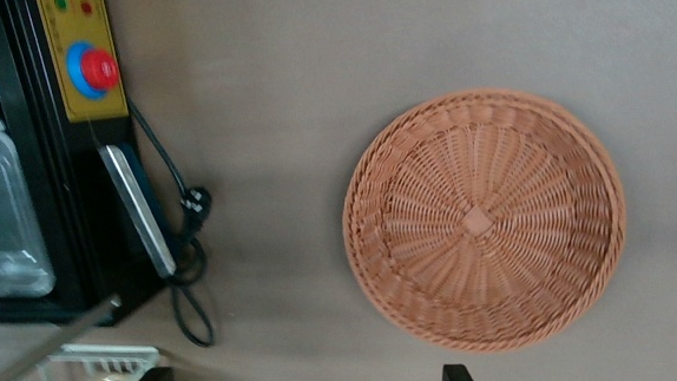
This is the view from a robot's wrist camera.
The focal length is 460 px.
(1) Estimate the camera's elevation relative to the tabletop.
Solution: 531 millimeters
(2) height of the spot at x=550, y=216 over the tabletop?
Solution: 16 millimeters
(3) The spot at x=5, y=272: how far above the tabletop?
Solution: 117 millimeters
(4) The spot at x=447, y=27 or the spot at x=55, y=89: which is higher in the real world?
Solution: the spot at x=55, y=89
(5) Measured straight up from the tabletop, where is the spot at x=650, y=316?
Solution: 0 millimeters
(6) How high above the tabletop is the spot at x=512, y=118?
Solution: 27 millimeters
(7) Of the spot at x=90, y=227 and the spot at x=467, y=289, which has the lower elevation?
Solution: the spot at x=467, y=289
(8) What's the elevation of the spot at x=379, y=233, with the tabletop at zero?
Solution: 20 millimeters
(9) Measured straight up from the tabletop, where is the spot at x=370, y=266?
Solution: 43 millimeters
